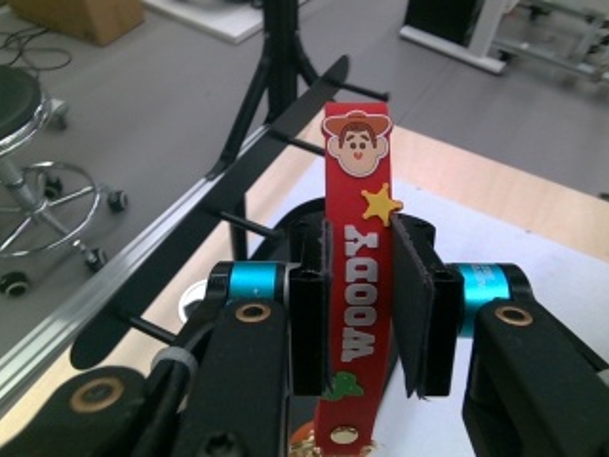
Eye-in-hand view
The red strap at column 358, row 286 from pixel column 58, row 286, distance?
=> 121.3 cm
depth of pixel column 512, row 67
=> 181.9 cm
